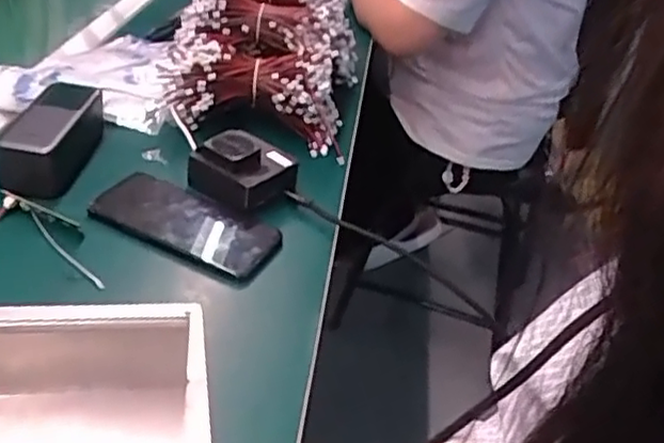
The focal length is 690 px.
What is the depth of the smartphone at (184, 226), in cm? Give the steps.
Opposite edges: (106, 190), (267, 260)
Physical size parallel to the image plane ≈ 14.8 cm
Size in the image = √((267 − 106)² + (260 − 190)²) = 176 px
Distance = focal length × physical size / size in the image = 690 × 14.8 / 176 = 58.0 cm
